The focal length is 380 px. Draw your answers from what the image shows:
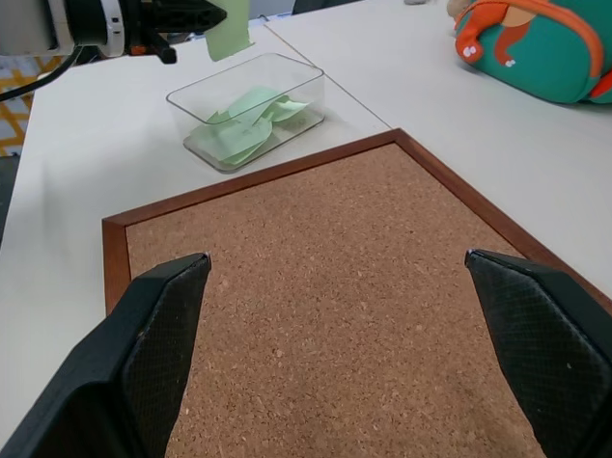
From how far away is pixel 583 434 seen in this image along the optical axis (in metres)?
0.061

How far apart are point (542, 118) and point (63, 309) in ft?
1.579

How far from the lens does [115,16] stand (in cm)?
29.2

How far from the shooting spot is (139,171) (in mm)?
376

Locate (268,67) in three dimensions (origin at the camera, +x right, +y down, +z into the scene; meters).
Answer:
(-0.045, -0.198, 0.459)

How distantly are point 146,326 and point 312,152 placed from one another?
0.333 meters

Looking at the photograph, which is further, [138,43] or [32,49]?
[138,43]

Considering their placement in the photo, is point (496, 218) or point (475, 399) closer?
point (475, 399)

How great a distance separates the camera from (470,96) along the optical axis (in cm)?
44.7

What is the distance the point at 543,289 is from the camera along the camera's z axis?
0.071m

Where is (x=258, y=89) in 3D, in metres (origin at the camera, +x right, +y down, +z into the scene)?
(-0.056, -0.162, 0.436)

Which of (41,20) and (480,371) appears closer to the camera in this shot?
(480,371)

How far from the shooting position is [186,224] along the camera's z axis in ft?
1.002

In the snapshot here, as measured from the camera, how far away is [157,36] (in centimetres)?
32.6

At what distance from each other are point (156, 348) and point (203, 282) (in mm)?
28

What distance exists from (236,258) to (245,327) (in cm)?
5.9

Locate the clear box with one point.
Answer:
[251, 110]

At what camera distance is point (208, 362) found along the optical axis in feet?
0.722
